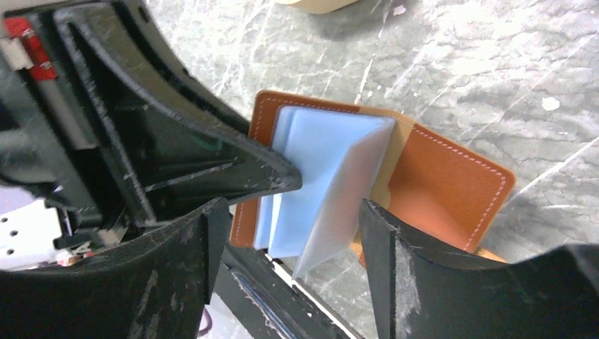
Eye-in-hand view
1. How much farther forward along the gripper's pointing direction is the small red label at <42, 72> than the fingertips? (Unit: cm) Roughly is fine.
about 1 centimetre
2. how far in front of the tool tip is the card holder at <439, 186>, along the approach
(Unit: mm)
about 12 millimetres
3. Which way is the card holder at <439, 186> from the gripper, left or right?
right
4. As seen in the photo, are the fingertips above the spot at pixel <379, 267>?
yes
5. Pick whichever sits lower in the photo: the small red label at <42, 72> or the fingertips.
the fingertips
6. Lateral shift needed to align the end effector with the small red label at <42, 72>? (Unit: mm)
85 millimetres left
